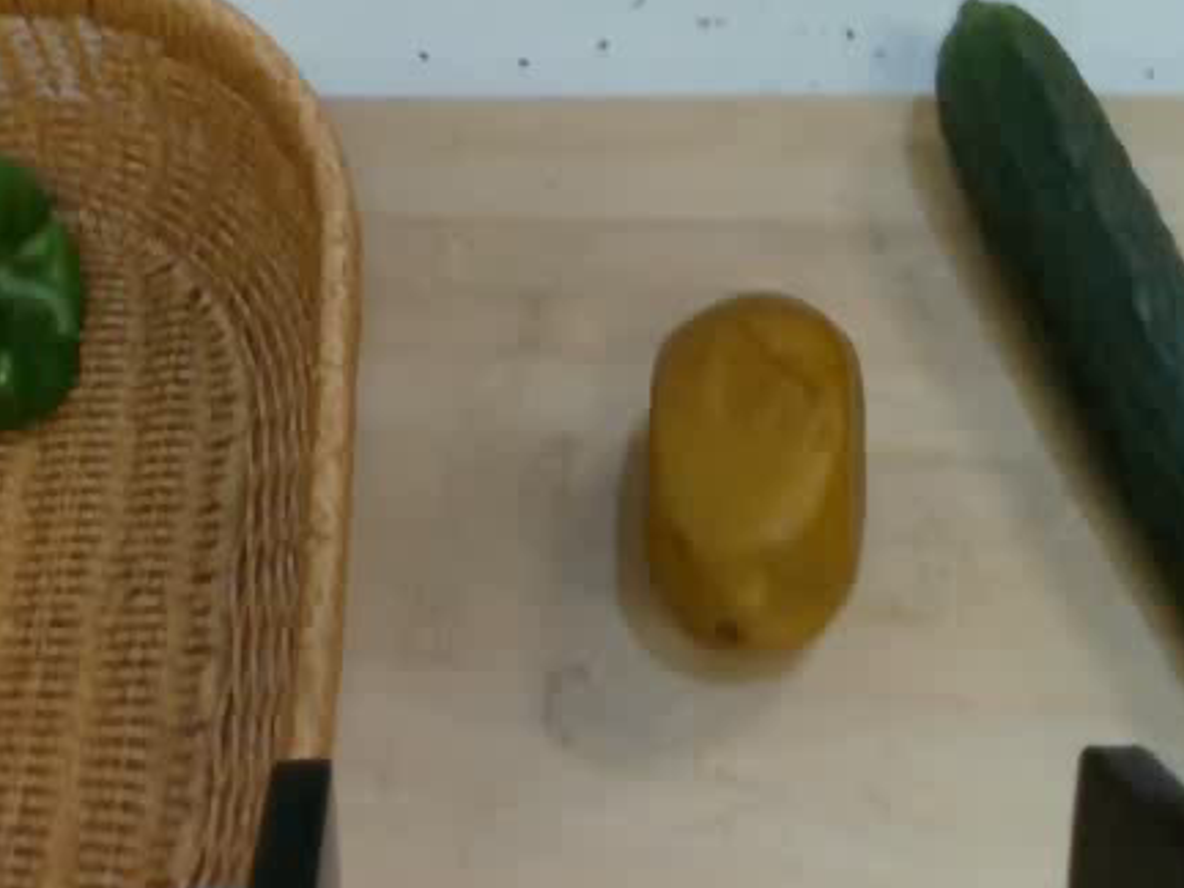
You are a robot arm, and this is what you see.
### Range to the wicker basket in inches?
15.1 inches

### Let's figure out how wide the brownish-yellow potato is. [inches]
2.0 inches

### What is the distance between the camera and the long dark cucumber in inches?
15.6 inches

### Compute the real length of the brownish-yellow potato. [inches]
3.5 inches

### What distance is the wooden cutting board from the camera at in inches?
16.2 inches

